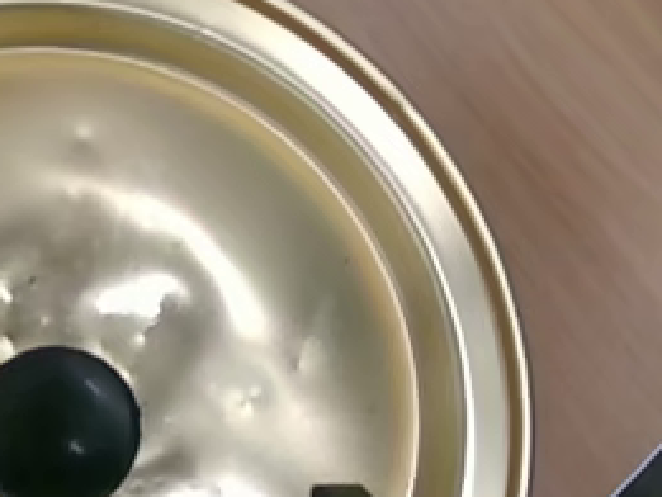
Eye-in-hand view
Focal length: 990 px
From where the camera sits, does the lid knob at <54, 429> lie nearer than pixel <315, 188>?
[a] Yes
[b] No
[a] Yes

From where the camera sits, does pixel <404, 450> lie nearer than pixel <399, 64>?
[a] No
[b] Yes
[b] Yes

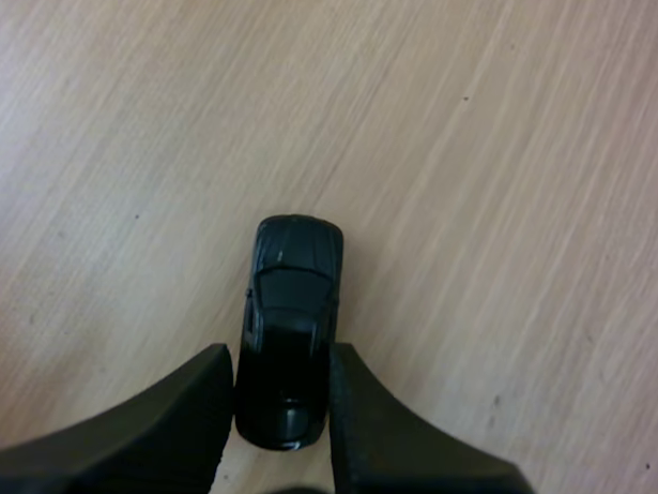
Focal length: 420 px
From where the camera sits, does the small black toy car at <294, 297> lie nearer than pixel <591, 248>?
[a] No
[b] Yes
[b] Yes

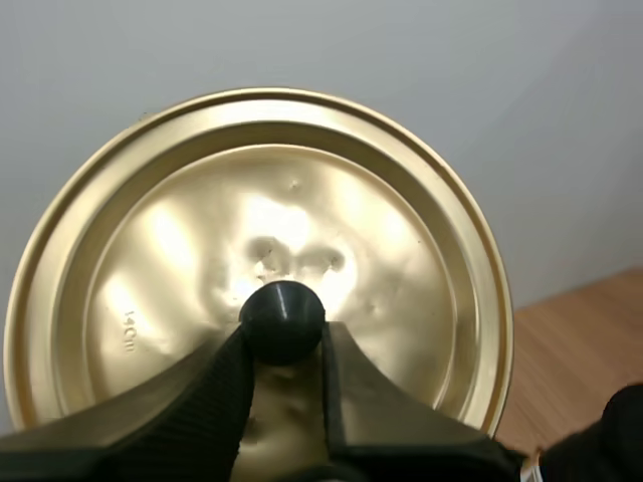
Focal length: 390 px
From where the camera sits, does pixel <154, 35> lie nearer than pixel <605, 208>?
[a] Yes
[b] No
[a] Yes

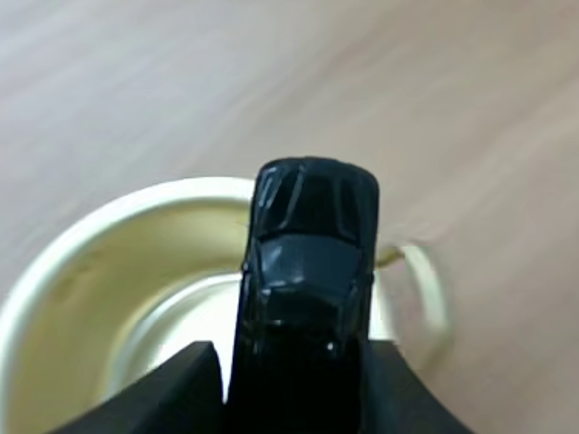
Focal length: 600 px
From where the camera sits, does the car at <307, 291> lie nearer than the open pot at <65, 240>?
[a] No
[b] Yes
[b] Yes

